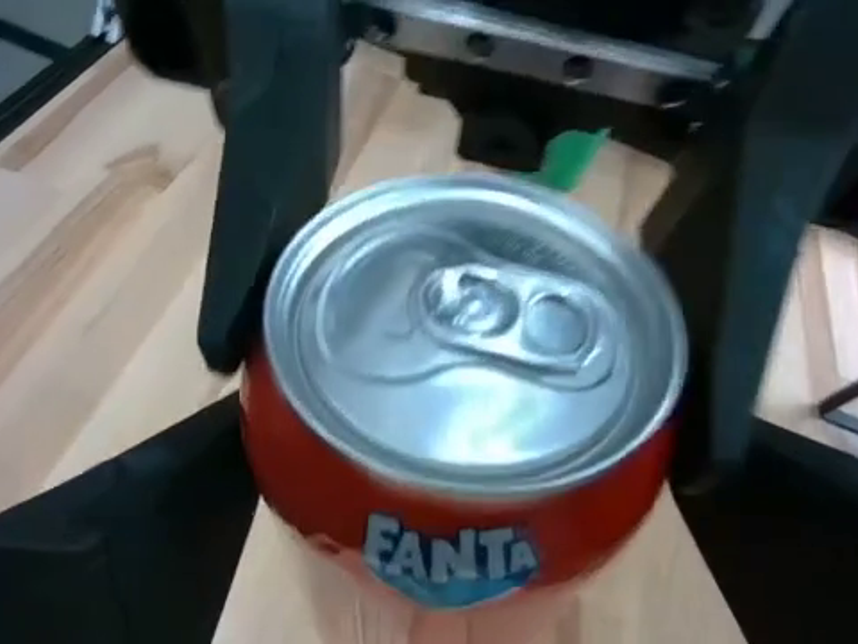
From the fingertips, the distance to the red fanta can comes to 4 cm.
